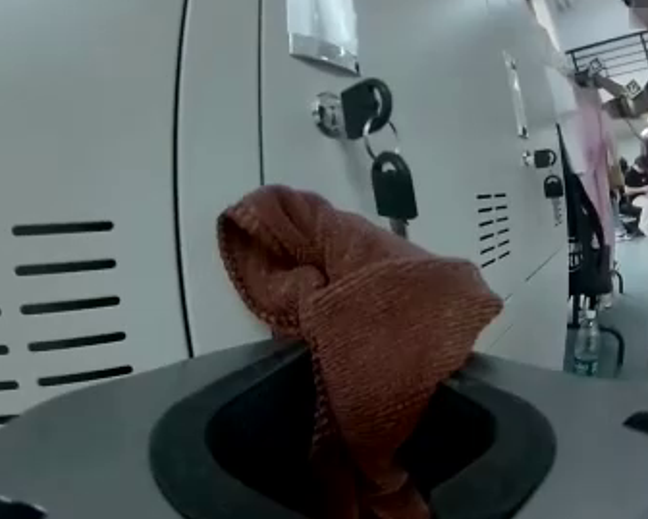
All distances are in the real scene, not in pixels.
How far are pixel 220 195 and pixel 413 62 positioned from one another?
14.8 centimetres

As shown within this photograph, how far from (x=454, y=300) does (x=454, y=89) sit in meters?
0.183

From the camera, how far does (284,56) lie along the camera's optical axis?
10.2cm

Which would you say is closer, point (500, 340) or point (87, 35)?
point (87, 35)

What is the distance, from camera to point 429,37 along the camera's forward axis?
0.161 metres

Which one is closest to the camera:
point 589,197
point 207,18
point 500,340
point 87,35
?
point 87,35

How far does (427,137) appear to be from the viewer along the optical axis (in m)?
0.162

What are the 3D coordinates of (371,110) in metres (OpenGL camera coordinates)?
(0.018, 0.055, -0.098)

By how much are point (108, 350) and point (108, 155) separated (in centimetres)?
5.9

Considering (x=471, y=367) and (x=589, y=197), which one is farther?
(x=589, y=197)

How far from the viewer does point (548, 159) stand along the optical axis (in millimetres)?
265

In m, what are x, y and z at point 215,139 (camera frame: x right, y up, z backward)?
(-0.038, 0.040, -0.091)

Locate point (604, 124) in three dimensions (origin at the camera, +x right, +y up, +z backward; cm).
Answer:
(155.3, 66.7, -108.6)

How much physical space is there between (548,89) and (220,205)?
0.629 meters

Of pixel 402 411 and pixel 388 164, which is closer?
pixel 402 411

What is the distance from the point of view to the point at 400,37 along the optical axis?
143 millimetres

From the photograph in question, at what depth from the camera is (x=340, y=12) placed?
0.378 ft

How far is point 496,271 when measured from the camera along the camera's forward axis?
0.234m

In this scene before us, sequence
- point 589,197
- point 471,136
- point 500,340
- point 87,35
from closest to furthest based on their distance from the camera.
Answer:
point 87,35
point 471,136
point 500,340
point 589,197

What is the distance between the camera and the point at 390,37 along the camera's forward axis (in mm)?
138

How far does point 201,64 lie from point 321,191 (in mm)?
68

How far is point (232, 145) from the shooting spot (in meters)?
0.095

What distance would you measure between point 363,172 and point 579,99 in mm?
1543
